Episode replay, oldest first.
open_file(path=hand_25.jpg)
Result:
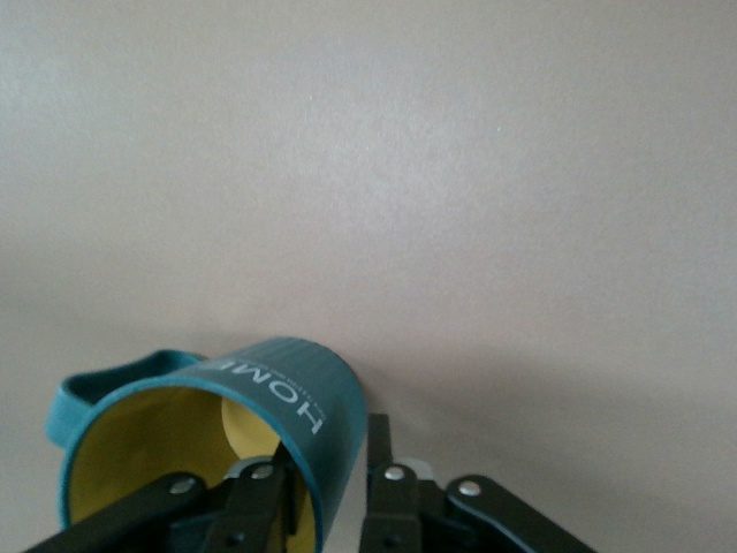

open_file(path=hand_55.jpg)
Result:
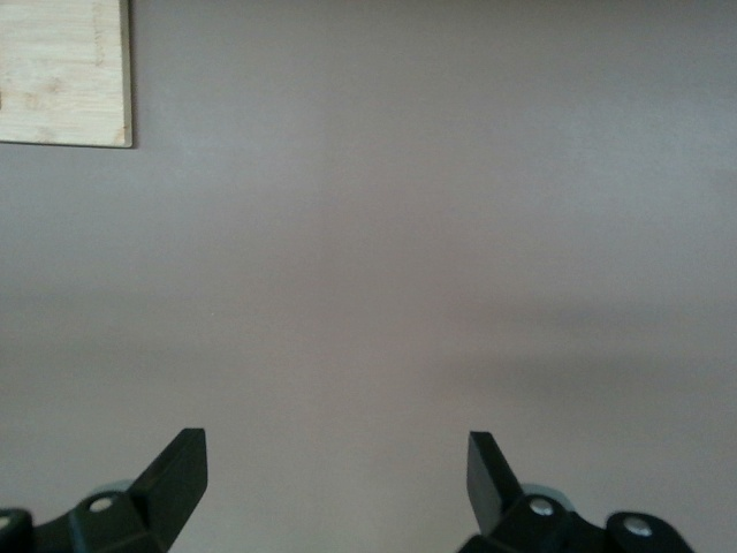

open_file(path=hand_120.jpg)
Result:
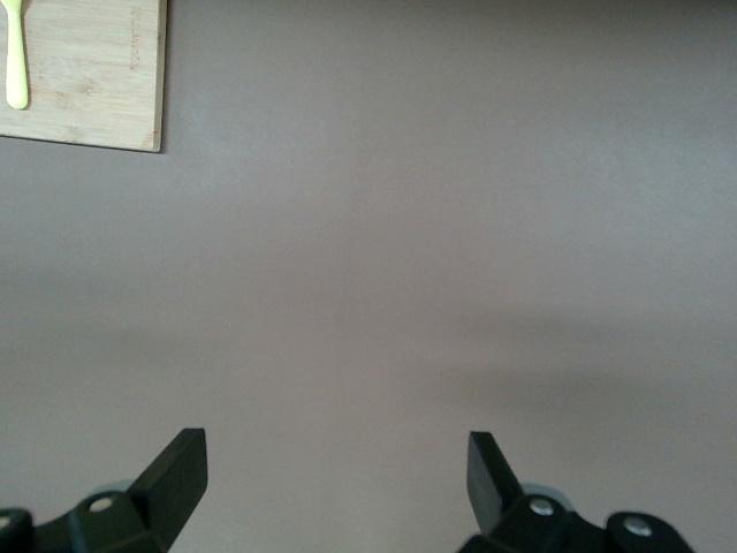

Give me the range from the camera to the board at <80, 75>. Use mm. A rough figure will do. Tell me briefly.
511 mm.
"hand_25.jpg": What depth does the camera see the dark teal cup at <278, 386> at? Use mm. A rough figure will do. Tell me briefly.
Estimated at 148 mm.
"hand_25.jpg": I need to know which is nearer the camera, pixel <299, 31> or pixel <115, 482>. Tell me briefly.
Pixel <115, 482>, it seems.
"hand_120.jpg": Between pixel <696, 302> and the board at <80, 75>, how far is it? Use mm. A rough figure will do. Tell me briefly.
Best guess: 781 mm.
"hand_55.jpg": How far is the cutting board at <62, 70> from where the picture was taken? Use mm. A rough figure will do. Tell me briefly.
It's roughly 514 mm from the lens.
